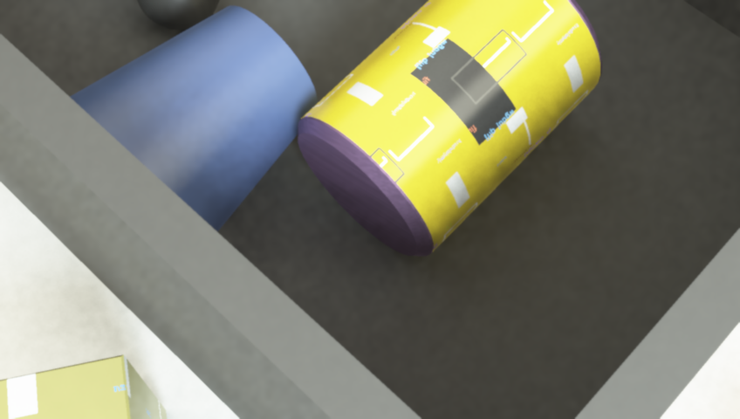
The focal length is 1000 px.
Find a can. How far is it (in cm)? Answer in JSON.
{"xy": [448, 113], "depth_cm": 36.8}
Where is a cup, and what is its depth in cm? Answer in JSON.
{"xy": [207, 109], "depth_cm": 37.2}
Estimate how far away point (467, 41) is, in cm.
37.6
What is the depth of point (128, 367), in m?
0.338
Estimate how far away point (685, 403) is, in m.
0.396
